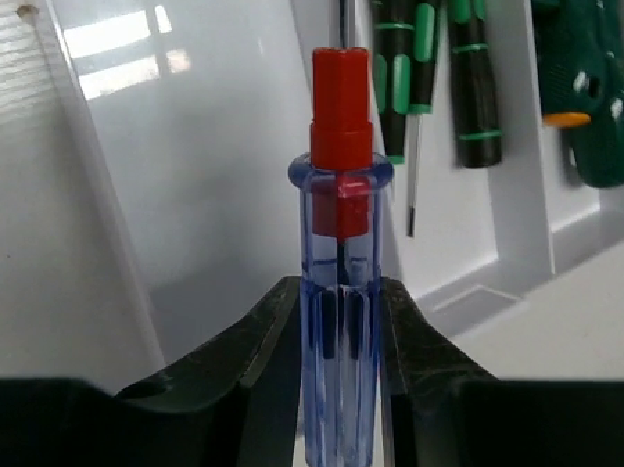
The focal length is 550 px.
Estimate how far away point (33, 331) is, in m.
0.162
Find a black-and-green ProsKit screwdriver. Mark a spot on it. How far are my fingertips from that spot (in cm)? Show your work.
Where the fingertips would meet: at (341, 291), depth ≈ 14.9 cm
Black-and-green ProsKit screwdriver: at (386, 9), depth ≈ 19.3 cm
Forward = object depth − fingertip depth = 19.3 − 14.9 = 4.4 cm
Right of the fingertips ≈ 1.4 cm
Down from the fingertips ≈ -9.5 cm
Total distance = √(forward² + right² + down²) = √(4.4² + 1.4² + (-9.5)²) = 10.6 cm
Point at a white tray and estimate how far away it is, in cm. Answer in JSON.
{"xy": [192, 147], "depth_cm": 17.6}
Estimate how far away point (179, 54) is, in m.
0.169
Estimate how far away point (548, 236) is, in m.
0.233
